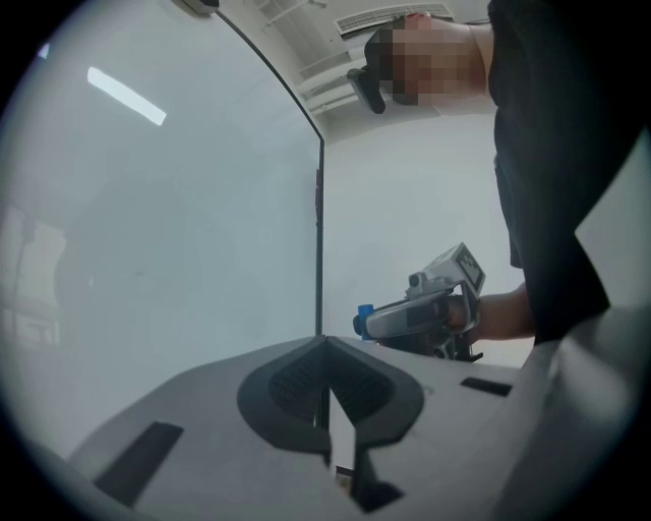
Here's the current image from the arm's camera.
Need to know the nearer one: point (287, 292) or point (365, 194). point (287, 292)
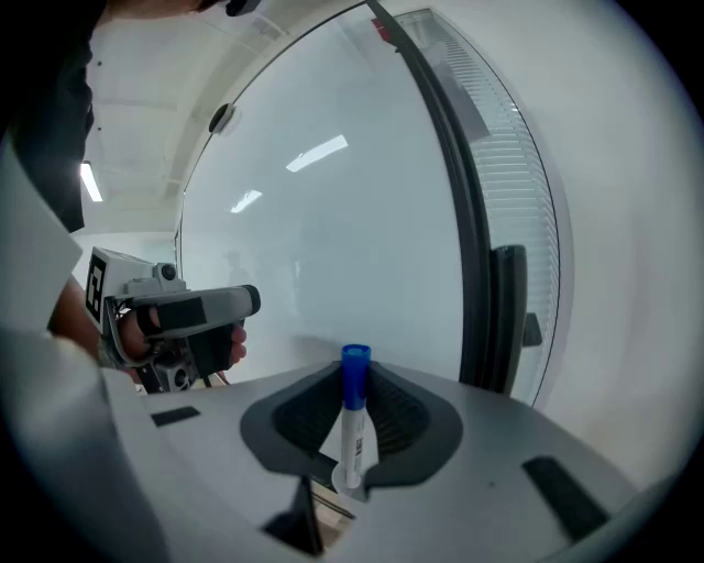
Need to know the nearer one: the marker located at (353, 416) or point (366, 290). the marker located at (353, 416)
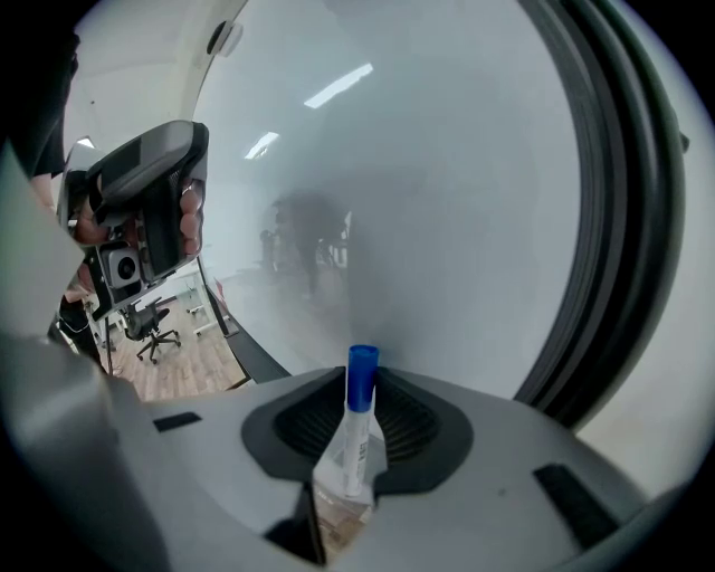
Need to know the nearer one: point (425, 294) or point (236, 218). point (425, 294)
